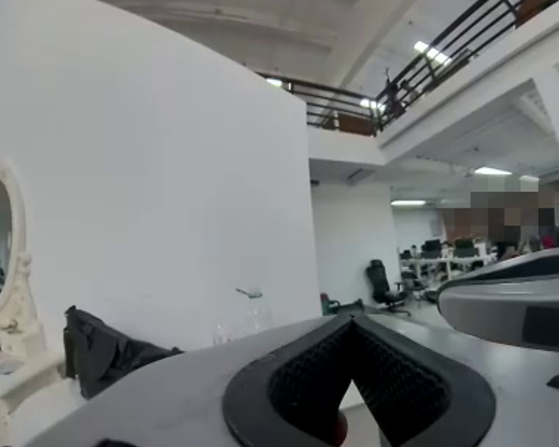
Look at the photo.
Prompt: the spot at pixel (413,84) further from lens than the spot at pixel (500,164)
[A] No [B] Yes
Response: A

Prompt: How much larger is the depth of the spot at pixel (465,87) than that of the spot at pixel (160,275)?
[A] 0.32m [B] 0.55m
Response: B

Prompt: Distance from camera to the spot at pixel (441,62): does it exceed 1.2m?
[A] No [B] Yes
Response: B

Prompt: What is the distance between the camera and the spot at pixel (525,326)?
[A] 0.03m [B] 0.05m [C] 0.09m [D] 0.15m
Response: B

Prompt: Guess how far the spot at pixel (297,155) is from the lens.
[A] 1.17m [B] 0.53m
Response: A

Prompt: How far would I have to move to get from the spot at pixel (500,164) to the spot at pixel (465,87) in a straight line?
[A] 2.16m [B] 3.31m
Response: B

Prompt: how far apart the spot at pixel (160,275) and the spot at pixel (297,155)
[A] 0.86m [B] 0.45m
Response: A

